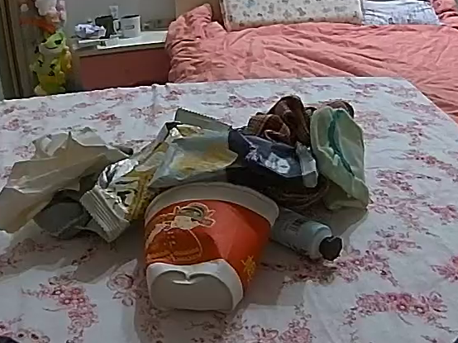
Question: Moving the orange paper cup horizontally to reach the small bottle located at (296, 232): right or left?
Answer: Right.

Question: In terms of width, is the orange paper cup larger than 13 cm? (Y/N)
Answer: N.

